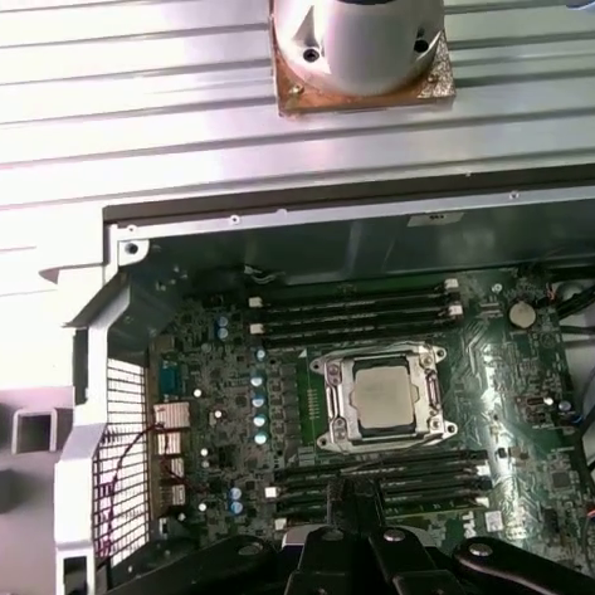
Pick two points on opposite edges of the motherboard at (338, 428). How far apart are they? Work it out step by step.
Physical size ≈ 30.2 cm
Opposite edges: (153, 434), (578, 421)
Apparent size = √((578 − 153)² + (434 − 421)²) = 425 px
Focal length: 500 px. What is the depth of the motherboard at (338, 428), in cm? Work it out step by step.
Depth = focal length × physical size ÷ apparent size = 500 × 30.2 ÷ 425 = 35.5 cm
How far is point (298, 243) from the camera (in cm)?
29.7
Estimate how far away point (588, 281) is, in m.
0.41
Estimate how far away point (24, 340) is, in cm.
39.6
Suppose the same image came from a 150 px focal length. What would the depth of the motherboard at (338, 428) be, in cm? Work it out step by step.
Depth = focal length × physical size ÷ apparent size = 150 × 30.2 ÷ 425 = 10.7 cm
